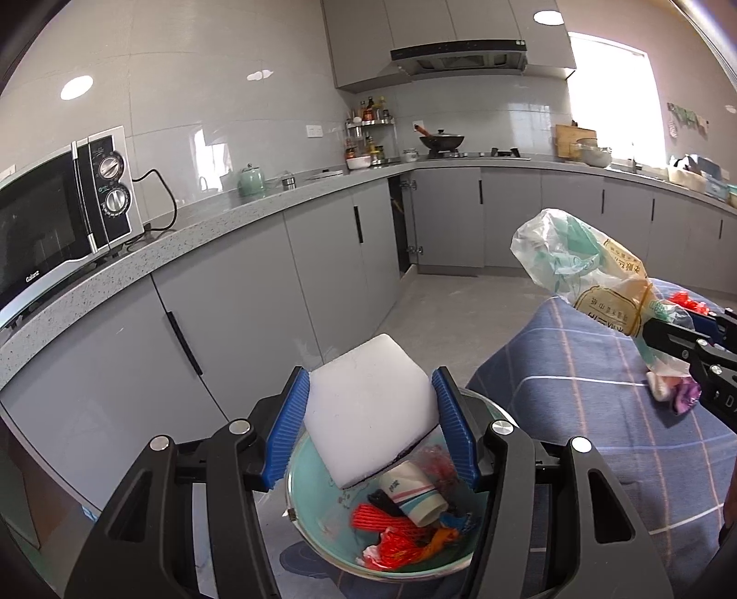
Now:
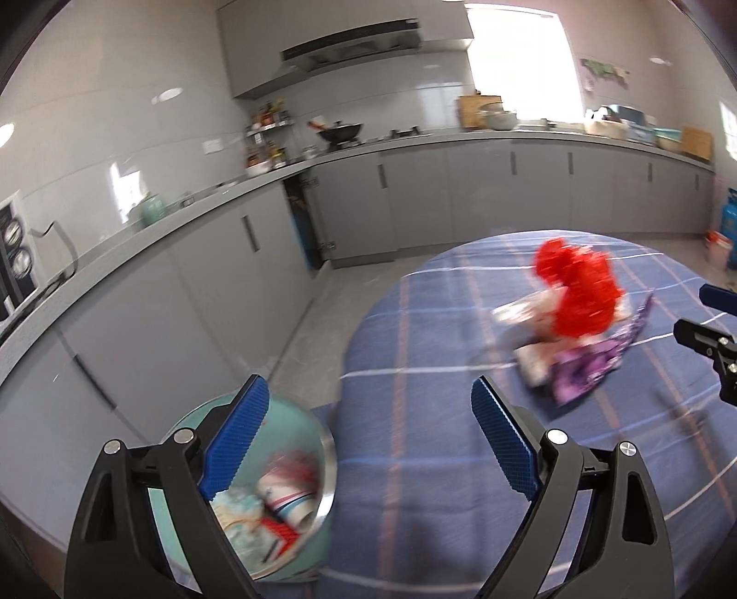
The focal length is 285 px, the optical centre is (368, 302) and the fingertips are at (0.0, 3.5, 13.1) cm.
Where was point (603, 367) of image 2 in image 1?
[697, 393]
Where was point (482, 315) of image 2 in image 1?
[618, 343]
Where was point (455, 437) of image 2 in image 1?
[618, 432]
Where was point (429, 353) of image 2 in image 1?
[588, 367]
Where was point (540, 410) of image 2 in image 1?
[660, 420]
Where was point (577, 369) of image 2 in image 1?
[686, 391]
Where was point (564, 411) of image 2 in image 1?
[675, 422]
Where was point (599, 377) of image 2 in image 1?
[695, 400]
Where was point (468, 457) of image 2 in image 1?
[627, 447]
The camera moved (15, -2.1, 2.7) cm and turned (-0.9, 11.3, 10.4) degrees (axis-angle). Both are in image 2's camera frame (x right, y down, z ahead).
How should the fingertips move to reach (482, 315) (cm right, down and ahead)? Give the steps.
In image 1: (618, 343)
Lens distortion: too large to triangulate
Depth ≈ 30.2 cm
Right of the camera ≈ 12.9 cm
Down from the camera ≈ 1.5 cm
Offset = (right, down, depth) - fingertips = (12.9, 1.5, 30.2) - (0.0, 3.5, 13.1) = (12.9, -2.0, 17.1) cm
Would the fingertips close on that exact spot? no
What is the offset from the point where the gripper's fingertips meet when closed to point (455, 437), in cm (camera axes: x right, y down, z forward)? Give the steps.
In image 1: (618, 432)
Lens distortion: too large to triangulate
Depth ≈ 18.4 cm
Right of the camera ≈ 6.3 cm
Down from the camera ≈ 9.8 cm
Offset = (right, down, depth) - fingertips = (6.3, 9.8, 18.4) - (0.0, 3.5, 13.1) = (6.3, 6.3, 5.3) cm
Would the fingertips close on that exact spot? no
